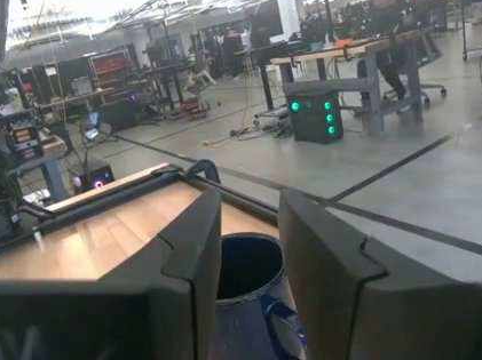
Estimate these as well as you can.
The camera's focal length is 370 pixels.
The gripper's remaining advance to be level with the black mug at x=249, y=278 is 205 millimeters.
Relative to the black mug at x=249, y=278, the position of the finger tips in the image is higher.
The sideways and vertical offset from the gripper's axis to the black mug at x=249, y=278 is 21 millimeters right and 188 millimeters down.
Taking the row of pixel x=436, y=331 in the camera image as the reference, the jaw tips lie above it.
